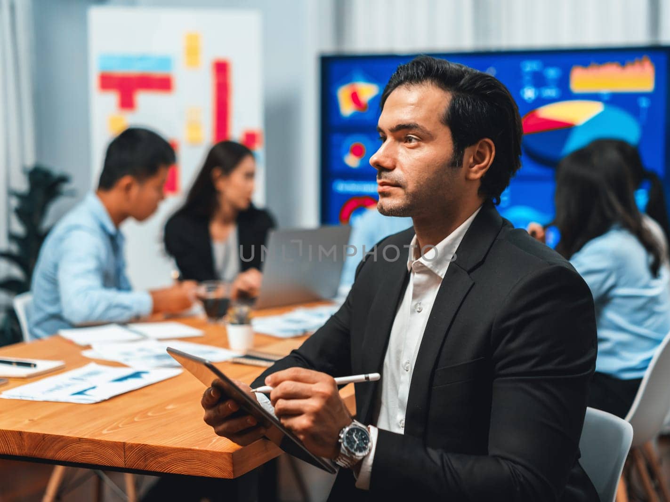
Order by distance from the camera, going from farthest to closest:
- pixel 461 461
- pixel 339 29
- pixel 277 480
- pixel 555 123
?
pixel 339 29 > pixel 555 123 > pixel 277 480 > pixel 461 461

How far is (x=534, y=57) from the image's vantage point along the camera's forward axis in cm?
383

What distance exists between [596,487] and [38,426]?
1.08 m

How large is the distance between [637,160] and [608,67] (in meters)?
1.23

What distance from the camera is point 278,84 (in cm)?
477

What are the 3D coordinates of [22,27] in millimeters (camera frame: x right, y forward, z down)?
(-1839, 4365, -1318)

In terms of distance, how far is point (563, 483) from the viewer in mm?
1139

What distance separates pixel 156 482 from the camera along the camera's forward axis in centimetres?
242

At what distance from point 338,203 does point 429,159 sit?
9.80 ft

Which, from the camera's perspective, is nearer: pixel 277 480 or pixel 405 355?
pixel 405 355

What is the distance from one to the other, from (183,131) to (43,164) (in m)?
1.25

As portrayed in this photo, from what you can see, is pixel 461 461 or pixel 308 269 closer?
pixel 461 461

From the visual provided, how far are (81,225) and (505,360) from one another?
183cm

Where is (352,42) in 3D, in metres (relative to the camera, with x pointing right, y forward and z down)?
(0.11, 4.59, -1.30)

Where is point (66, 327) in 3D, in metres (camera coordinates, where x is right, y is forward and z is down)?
(-0.93, 2.57, 0.27)

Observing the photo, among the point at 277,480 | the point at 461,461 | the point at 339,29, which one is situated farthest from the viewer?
the point at 339,29

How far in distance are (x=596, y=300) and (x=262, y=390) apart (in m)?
1.54

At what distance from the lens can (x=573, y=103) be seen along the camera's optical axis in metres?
3.78

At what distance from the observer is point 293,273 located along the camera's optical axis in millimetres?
2651

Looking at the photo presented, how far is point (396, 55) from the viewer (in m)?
4.05

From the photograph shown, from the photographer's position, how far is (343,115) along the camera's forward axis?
423 cm

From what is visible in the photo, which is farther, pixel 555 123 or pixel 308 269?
pixel 555 123

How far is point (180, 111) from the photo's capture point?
419 cm
